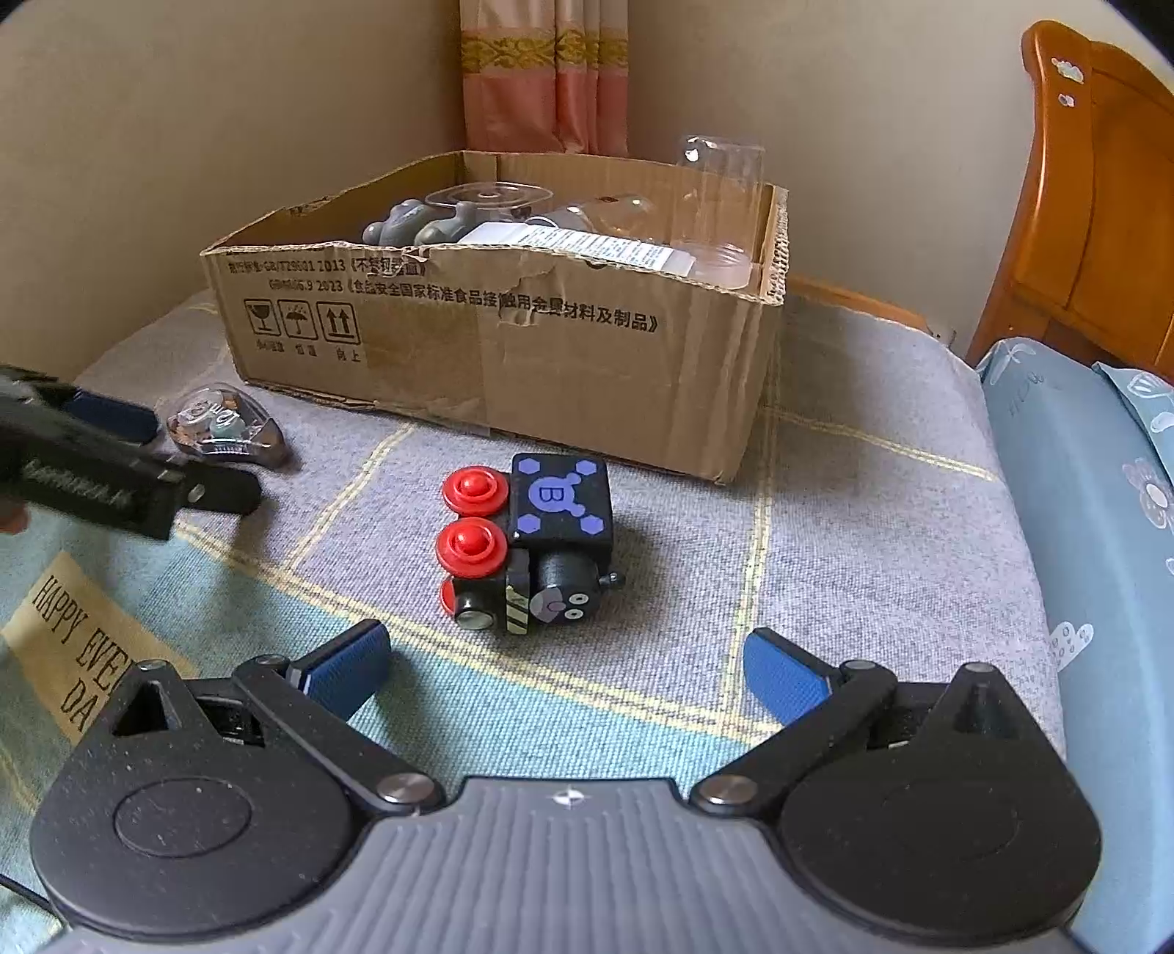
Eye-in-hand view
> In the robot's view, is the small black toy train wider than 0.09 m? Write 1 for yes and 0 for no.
0
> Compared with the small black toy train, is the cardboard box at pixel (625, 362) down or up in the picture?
up
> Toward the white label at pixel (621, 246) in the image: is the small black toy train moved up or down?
up
